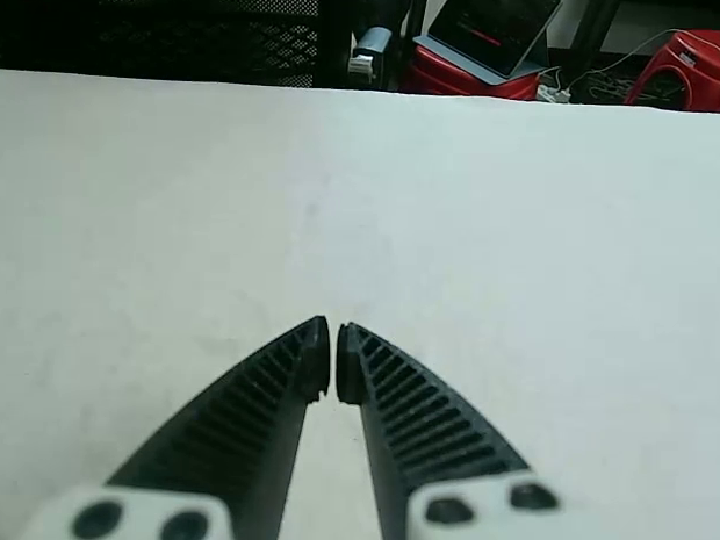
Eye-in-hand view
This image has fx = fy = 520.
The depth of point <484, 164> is 0.402 meters.
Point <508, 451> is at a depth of 0.091 meters.
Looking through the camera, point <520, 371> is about 0.271 meters away.
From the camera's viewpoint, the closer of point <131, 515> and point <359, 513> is point <131, 515>.
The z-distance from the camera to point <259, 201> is 0.346 meters.
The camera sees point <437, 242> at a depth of 0.336 meters.
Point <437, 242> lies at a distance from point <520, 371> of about 0.102 meters.
